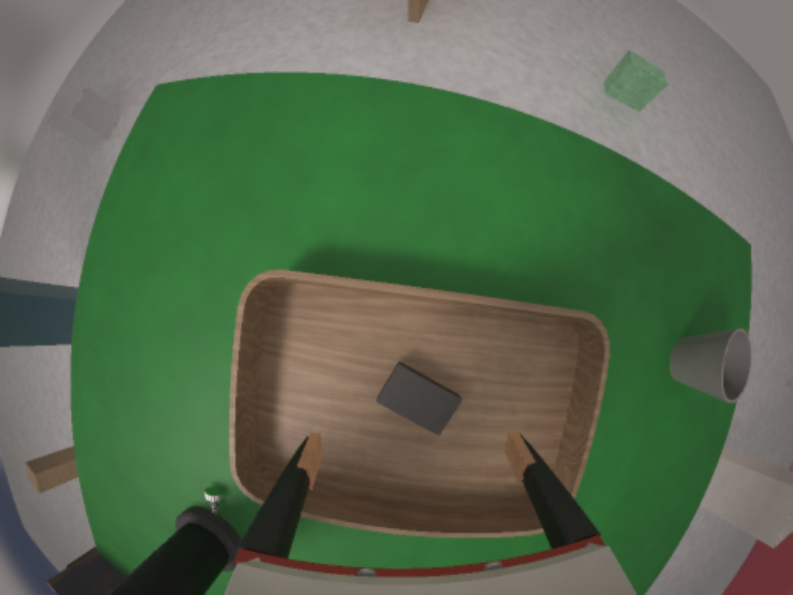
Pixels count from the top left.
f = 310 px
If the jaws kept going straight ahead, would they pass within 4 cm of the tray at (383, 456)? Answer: Nope
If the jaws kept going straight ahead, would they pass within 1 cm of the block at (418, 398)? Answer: Nope
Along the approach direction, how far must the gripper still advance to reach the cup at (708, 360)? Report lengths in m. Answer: Looks like 0.046 m.
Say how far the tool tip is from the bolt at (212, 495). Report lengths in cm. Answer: I'd put it at 25.4 cm.
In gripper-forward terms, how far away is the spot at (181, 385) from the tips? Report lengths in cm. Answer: Looks like 11.4 cm.
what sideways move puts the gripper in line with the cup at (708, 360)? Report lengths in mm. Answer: My estimate is 285 mm right.
